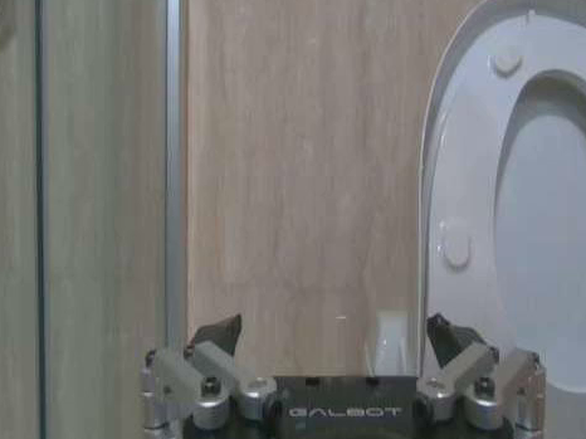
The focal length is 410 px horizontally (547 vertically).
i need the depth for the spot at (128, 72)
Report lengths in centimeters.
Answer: 76.0 centimeters
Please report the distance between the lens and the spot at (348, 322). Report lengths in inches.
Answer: 30.2 inches
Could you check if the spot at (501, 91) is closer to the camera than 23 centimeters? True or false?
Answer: false
